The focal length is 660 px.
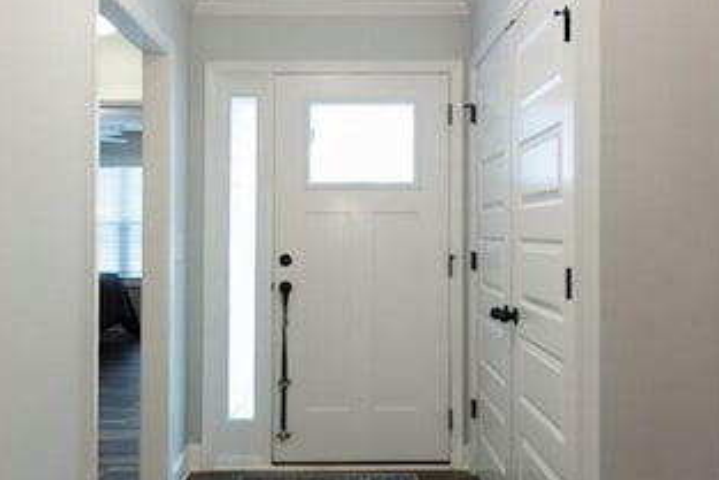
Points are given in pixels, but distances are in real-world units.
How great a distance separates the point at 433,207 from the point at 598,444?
2007 millimetres

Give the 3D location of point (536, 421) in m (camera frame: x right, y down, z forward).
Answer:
(0.60, 0.62, 2.18)

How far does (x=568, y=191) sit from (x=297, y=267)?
1.91 m

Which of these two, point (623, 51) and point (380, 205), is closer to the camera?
point (623, 51)

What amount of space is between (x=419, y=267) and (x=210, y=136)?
50.7 inches

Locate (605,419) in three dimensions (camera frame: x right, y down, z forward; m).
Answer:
(0.62, 0.45, 1.61)

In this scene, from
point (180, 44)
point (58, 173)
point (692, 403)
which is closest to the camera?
point (692, 403)

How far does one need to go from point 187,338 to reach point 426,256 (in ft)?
4.32

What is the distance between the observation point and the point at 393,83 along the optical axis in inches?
139

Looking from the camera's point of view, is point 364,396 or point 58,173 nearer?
point 58,173

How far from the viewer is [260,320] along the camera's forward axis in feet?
11.5

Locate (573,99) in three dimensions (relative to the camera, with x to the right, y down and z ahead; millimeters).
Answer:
(593, -383, 1831)

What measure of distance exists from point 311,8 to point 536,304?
210cm

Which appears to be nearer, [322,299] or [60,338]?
[60,338]

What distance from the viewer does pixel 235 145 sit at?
11.7 ft

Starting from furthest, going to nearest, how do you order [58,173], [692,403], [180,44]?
[180,44] > [58,173] > [692,403]

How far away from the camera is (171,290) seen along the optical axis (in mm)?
3090

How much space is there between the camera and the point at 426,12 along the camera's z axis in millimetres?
3503

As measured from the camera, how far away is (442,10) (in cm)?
349

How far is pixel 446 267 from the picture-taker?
11.4 feet

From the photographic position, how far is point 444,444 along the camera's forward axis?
11.3 feet

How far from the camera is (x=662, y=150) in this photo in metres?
1.64

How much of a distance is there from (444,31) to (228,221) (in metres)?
1.51
